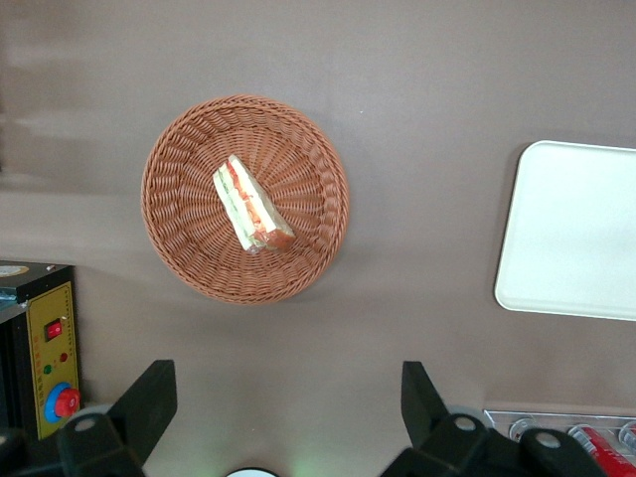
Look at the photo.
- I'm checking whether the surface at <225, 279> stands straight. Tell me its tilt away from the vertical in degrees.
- 39 deg
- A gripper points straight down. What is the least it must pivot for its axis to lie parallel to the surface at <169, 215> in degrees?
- 37 deg
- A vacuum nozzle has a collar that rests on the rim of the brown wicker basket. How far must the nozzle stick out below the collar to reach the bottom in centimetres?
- 4.2 centimetres
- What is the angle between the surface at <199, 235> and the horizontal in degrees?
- 2 deg
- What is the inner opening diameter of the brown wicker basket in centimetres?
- 27.5 centimetres
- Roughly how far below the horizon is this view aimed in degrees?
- 79 deg
